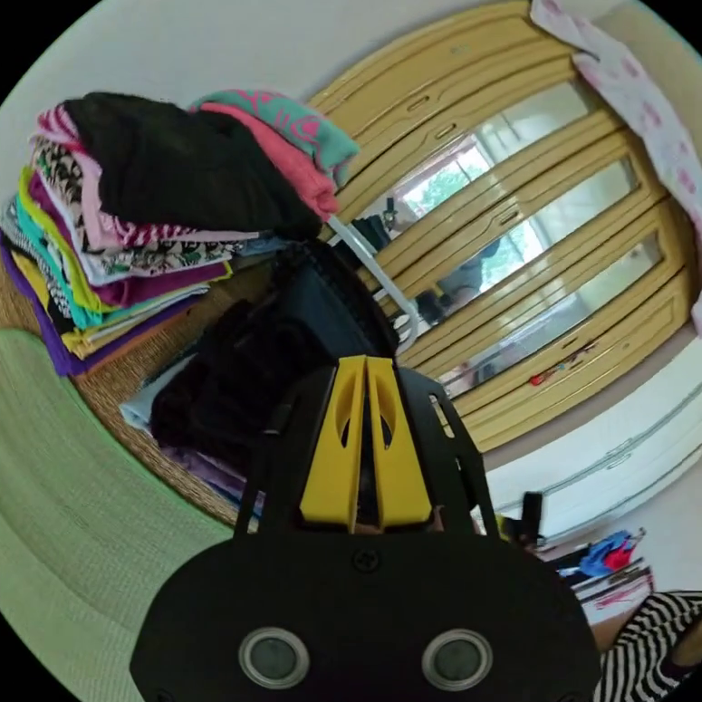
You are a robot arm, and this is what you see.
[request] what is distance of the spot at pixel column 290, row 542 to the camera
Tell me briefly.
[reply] 1.9 inches.
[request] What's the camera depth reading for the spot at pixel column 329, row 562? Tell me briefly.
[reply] 1.7 inches from the camera.
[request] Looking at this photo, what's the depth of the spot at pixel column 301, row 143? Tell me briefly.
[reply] Around 18.7 inches.
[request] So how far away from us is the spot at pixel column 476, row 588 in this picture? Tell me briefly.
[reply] The camera is 1.4 inches from the spot at pixel column 476, row 588.
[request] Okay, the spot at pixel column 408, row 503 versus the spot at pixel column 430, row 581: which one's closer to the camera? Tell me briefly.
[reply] Pretty sure it's the spot at pixel column 430, row 581.
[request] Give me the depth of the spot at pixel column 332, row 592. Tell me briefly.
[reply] I'd estimate 1.5 inches.
